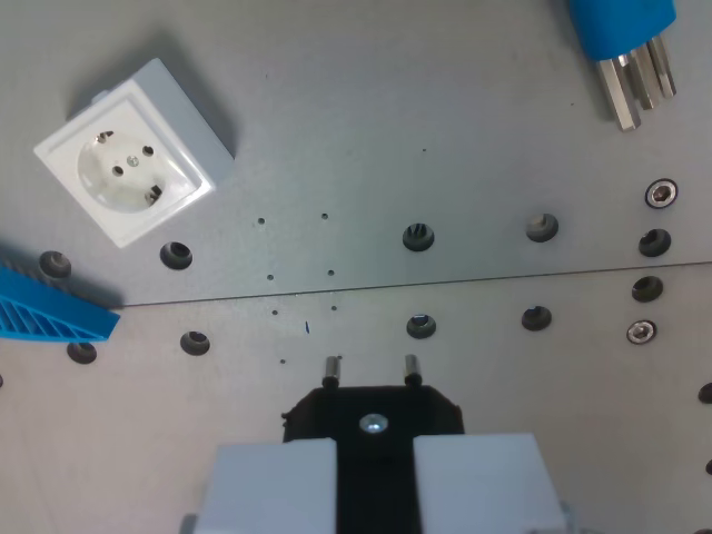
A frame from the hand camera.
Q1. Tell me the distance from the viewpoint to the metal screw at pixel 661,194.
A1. 38.0 cm.

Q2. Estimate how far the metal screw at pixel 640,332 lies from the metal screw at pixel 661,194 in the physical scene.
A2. 9.0 cm.

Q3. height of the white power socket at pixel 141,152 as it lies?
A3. 5.0 cm.

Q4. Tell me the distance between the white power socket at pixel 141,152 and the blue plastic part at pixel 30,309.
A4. 11.2 cm.

